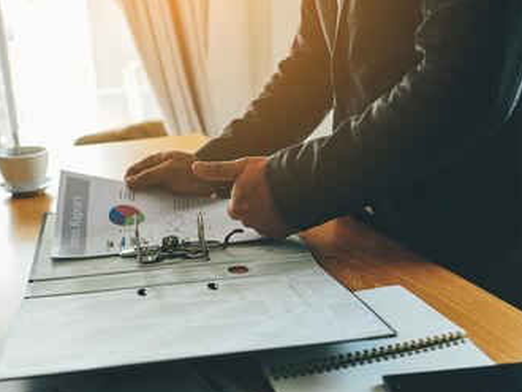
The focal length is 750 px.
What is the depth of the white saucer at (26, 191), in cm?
126.5
